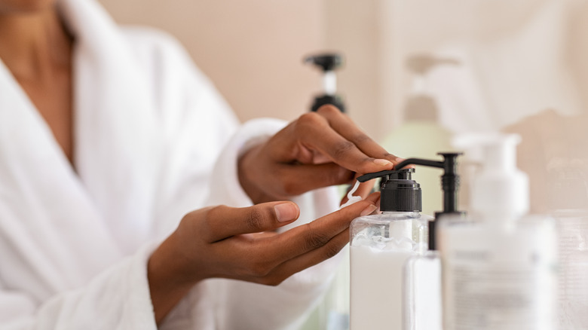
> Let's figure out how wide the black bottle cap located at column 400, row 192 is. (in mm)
27
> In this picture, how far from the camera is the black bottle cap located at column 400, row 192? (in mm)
458
